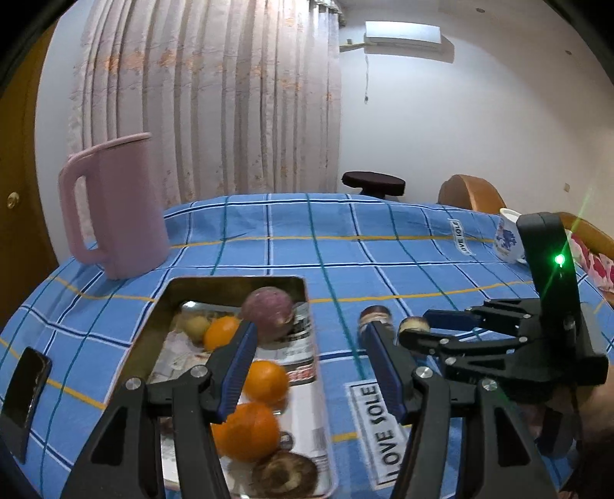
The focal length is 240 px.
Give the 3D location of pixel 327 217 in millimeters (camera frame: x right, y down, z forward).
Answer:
(33, -85, 424)

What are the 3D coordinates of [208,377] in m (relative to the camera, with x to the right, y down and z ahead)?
(-0.036, 0.041, 0.073)

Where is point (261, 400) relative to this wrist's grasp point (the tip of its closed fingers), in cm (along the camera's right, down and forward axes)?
(-3.4, 6.3, 1.8)

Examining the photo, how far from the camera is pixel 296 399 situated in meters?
0.166

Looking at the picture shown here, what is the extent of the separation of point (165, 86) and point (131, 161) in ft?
2.683

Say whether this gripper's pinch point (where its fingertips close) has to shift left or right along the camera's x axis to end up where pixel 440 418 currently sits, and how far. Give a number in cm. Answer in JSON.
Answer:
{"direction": "right", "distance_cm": 4.0}

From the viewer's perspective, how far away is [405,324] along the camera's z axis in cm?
20.5

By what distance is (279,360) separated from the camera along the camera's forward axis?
7.85 inches

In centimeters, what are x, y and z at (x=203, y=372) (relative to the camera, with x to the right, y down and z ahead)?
(-3.9, 4.0, 7.4)

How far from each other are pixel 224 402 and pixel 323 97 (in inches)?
96.92

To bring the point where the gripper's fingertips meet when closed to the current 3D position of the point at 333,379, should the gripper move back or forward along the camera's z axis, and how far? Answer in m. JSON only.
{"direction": "forward", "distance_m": 0.054}

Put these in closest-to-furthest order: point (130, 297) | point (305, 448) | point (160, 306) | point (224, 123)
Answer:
point (305, 448)
point (160, 306)
point (130, 297)
point (224, 123)

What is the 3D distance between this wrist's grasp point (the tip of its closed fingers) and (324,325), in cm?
11.5

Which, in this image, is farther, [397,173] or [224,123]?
[397,173]

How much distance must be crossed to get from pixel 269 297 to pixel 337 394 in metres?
0.102

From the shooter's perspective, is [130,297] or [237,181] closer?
[130,297]

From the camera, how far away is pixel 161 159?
2.637 ft

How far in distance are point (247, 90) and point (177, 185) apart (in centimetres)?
72.4

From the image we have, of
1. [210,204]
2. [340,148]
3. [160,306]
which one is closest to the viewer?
[160,306]

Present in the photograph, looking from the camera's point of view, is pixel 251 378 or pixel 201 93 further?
pixel 201 93

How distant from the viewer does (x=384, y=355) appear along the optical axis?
0.091 m

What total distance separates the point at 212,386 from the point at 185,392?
11 mm

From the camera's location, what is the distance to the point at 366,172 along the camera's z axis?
2.301 meters

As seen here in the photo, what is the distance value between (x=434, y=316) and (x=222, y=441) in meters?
0.206

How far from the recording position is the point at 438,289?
0.296 m

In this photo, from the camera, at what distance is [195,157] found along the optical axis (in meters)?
1.042

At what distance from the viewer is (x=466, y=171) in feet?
6.427
